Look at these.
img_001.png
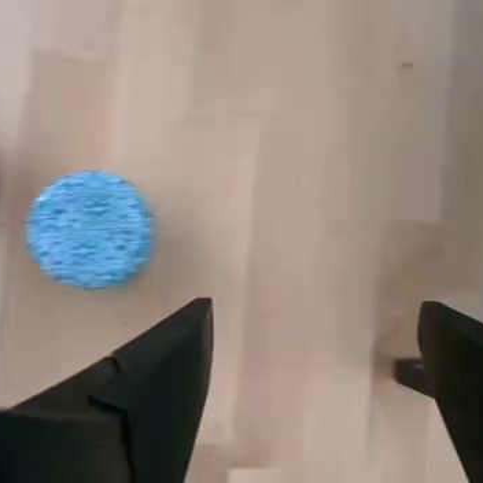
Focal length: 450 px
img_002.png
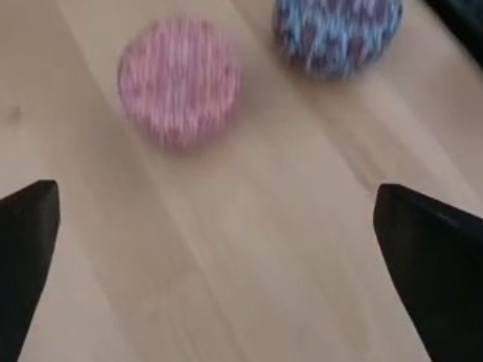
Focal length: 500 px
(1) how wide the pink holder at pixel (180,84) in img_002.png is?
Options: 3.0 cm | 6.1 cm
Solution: 6.1 cm
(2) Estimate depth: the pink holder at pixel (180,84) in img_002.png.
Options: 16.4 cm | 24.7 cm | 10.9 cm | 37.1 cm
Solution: 24.7 cm
